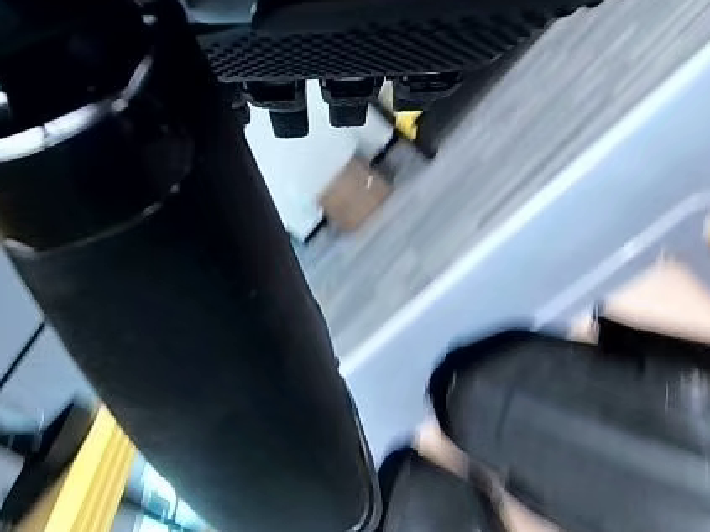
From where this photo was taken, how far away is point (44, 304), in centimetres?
That's 5.9 centimetres.

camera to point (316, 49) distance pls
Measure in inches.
That's 2.6 inches.

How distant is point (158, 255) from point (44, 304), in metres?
I get 0.016 metres.

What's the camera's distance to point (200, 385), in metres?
Depth: 0.069 metres.

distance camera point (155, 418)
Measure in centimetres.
That's 7.1 centimetres.

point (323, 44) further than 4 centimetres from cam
Yes.

